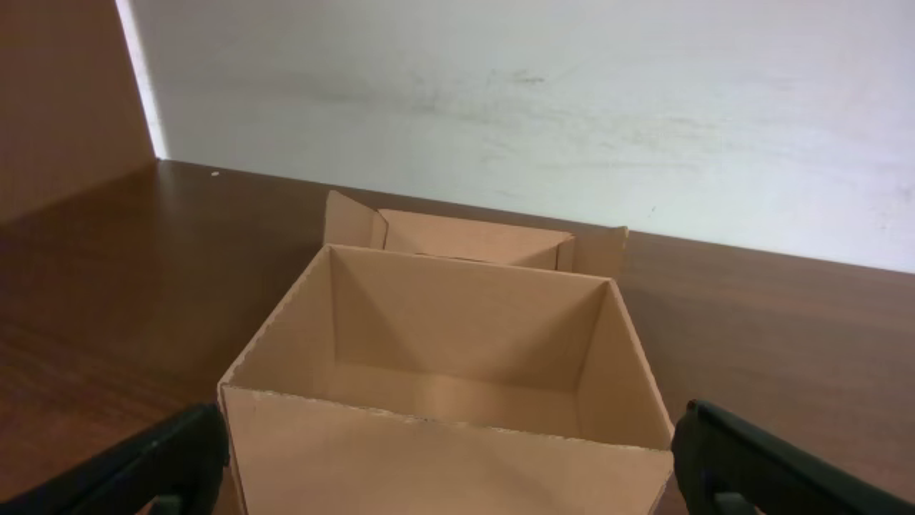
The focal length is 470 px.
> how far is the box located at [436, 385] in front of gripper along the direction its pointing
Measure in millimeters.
approximately 195mm
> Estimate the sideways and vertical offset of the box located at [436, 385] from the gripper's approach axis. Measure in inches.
left 0.7in; down 6.4in
